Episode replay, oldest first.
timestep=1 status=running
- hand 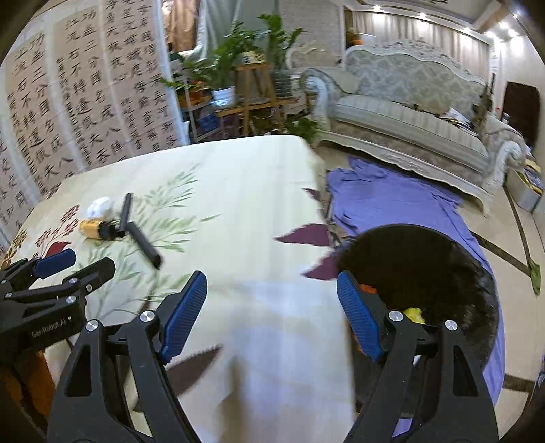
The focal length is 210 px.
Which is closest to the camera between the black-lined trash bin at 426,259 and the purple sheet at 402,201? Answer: the black-lined trash bin
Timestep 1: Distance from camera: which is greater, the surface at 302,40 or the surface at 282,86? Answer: the surface at 302,40
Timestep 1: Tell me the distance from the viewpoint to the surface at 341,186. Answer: approximately 126.9 cm
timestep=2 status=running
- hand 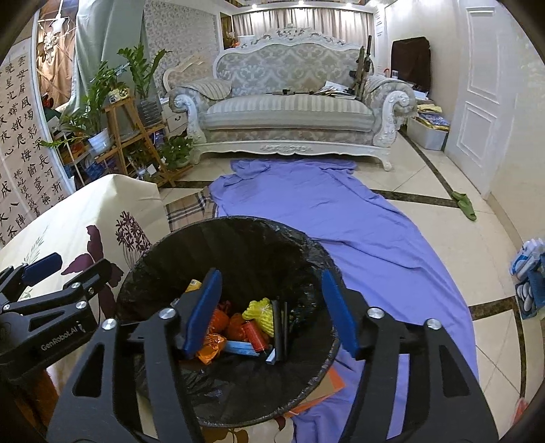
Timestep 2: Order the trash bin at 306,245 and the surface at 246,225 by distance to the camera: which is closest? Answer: the trash bin at 306,245
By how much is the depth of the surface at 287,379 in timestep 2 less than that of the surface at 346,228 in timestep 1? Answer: 83.3 cm
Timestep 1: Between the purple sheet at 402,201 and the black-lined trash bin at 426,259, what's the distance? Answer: approximately 103.4 cm
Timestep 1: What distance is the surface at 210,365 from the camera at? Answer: approximately 11.1 cm
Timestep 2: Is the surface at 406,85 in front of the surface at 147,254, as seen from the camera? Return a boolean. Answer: false
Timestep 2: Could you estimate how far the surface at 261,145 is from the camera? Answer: approximately 151.1 cm
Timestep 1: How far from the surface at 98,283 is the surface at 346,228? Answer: approximately 102.7 cm
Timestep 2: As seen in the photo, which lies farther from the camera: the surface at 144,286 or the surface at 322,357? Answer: the surface at 144,286
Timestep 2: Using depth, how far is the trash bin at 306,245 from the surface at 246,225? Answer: approximately 9.1 cm
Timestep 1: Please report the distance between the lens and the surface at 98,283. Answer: approximately 12.3 cm
